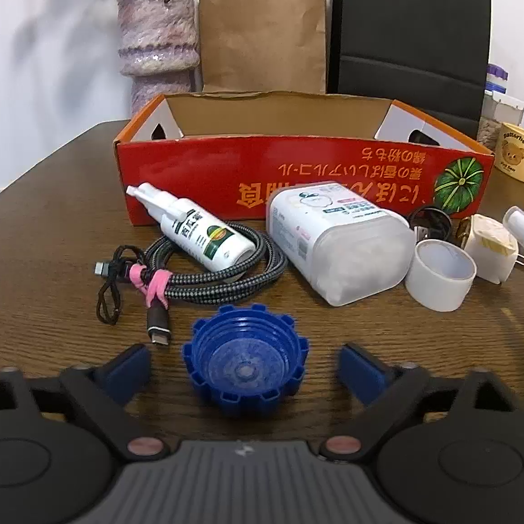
Input: How wide is the blue screw lid near x=243, y=357 where the fingers would close on it?
Output: 5 centimetres.
Input: Given the blue screw lid near x=243, y=357 and the brown paper bag, return the one closer to the camera.
Output: The blue screw lid.
Input: Distance from the brown paper bag near x=264, y=22 to the blue screw lid near x=243, y=357?
Output: 51 centimetres.
Input: For this image, determine the depth of the cardboard box.
Output: 23 centimetres.
